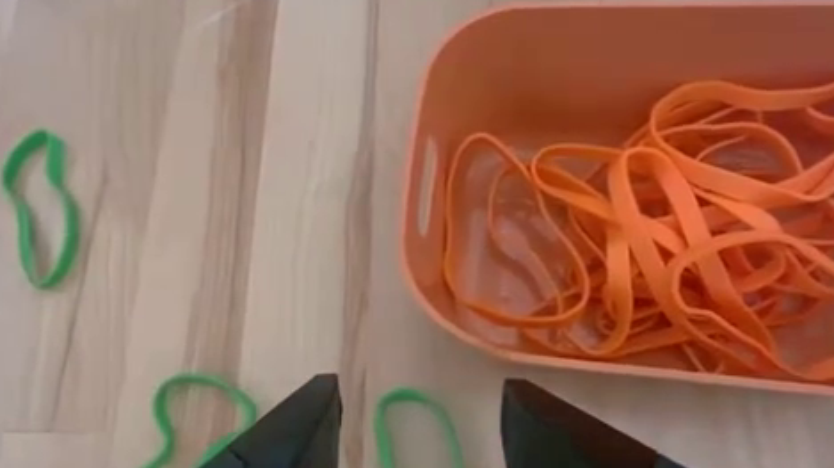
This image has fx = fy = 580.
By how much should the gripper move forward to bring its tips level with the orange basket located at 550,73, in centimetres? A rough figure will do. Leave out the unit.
10
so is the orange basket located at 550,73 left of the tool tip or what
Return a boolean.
False
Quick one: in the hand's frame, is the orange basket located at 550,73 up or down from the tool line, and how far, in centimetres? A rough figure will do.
up by 6
